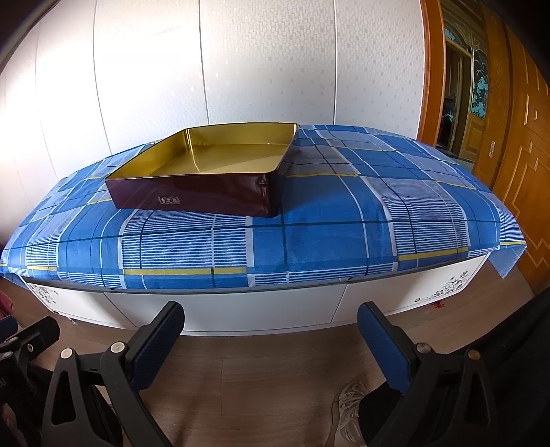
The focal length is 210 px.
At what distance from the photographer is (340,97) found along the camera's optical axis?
65.0 centimetres

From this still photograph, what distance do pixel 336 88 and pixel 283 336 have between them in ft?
2.883

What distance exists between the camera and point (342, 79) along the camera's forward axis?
599mm

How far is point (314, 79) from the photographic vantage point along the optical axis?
23.57 inches

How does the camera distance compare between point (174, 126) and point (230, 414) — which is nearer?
point (230, 414)

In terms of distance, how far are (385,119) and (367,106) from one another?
107 millimetres

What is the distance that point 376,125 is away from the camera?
0.726 metres

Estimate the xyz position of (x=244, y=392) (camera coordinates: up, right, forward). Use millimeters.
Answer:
(-420, -73, 462)

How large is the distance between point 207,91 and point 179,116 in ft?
0.452

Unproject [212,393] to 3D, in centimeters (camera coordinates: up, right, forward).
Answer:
(-43.6, -16.6, 45.9)

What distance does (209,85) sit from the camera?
57.6 centimetres

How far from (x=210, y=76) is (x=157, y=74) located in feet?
0.664

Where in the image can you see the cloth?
(343, 206)

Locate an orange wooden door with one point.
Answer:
(516, 144)

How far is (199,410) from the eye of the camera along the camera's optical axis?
1.370 feet

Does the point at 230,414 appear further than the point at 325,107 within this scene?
No

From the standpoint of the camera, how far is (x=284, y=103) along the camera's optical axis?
0.658 metres

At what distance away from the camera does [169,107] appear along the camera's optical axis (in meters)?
0.601
